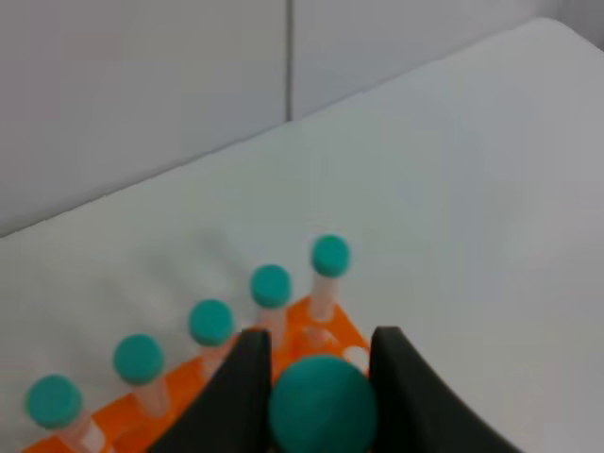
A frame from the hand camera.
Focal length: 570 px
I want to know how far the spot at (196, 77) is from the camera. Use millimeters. 426 mm
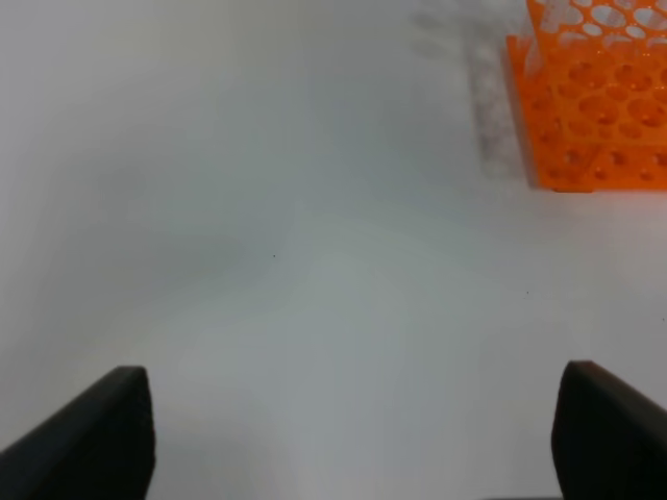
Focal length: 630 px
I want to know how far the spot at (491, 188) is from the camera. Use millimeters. 459 mm
